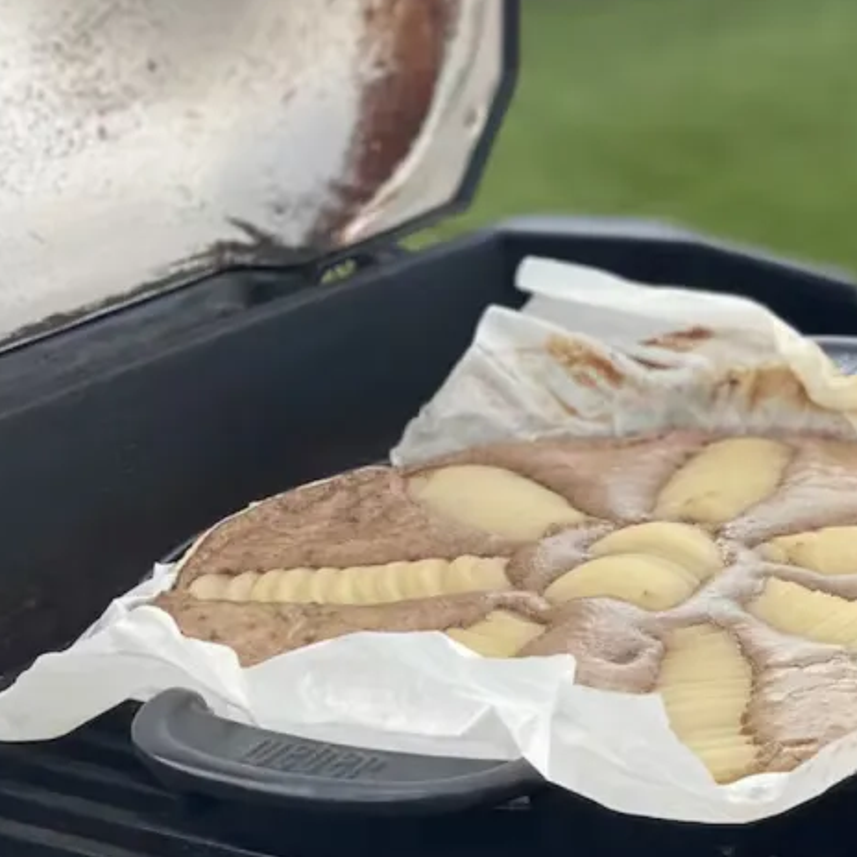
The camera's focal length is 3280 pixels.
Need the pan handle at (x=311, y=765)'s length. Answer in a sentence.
The actual length of the pan handle at (x=311, y=765) is close to 11.1 centimetres.
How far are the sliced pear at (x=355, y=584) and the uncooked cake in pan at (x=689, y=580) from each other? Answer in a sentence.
The direct distance between the sliced pear at (x=355, y=584) and the uncooked cake in pan at (x=689, y=580) works out to 10.6 centimetres.
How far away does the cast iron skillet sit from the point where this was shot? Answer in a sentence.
The range from the camera to the cast iron skillet is 88.4 centimetres.
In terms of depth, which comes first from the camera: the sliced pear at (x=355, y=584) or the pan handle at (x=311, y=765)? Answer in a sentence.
Of the sliced pear at (x=355, y=584) and the pan handle at (x=311, y=765), the lower depth value goes to the pan handle.
